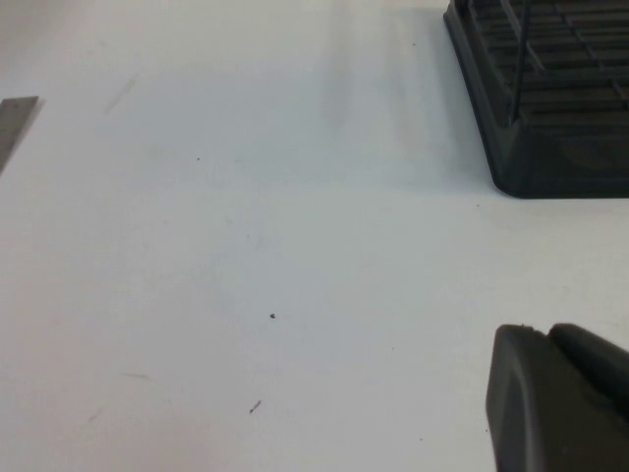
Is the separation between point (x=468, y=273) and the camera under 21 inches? Yes.
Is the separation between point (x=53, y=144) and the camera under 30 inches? Yes.
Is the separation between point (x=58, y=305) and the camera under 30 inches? Yes.
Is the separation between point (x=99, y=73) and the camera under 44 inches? Yes.
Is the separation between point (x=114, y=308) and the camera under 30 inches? Yes.
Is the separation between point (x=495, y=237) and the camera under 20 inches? Yes.
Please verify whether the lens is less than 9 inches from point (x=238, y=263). No.
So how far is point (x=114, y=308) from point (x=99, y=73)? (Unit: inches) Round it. 11
